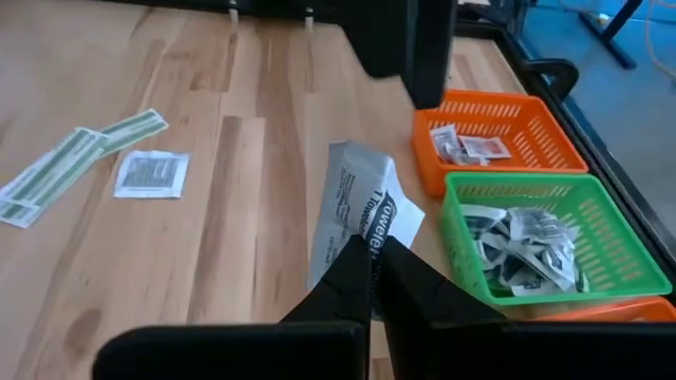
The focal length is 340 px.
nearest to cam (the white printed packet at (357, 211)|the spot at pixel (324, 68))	The white printed packet at (357, 211).
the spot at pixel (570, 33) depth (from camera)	2.67m.
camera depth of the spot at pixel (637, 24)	2.89m.
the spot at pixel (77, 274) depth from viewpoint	0.25m.
